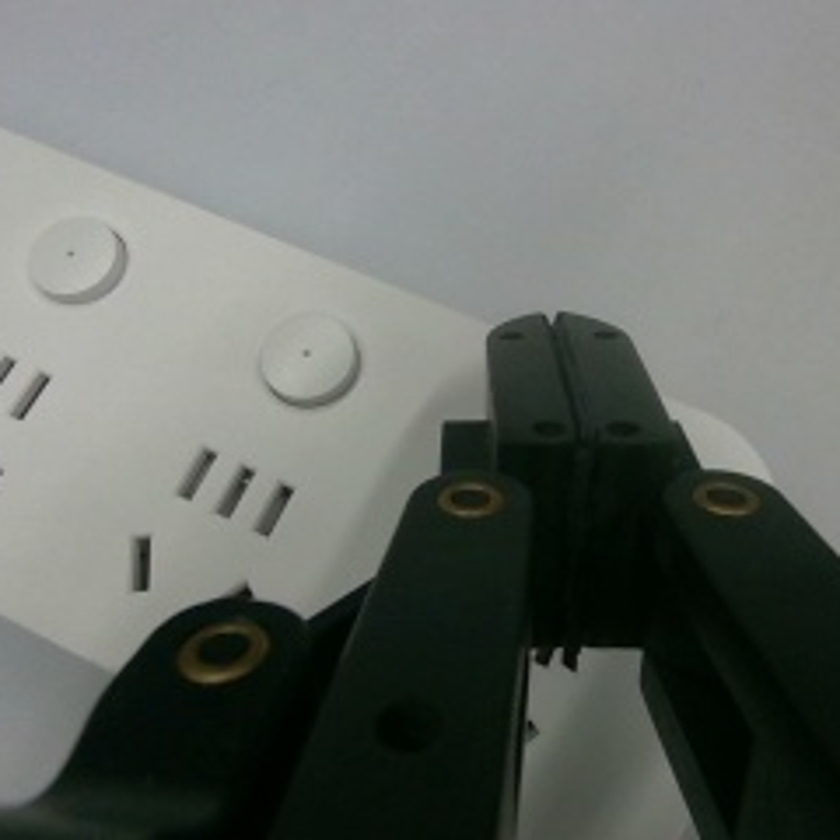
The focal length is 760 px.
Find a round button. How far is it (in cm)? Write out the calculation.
Location: (309, 351)
Opposite edges: (260, 360), (358, 360)
Size in pixels = 358 - 260 = 98 px
Real size ≈ 1.5 cm
Distance = focal length · real size / size in pixels = 760 · 1.5 / 98 = 11.6 cm
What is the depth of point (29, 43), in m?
0.174
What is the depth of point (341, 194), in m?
0.161
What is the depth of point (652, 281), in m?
0.154
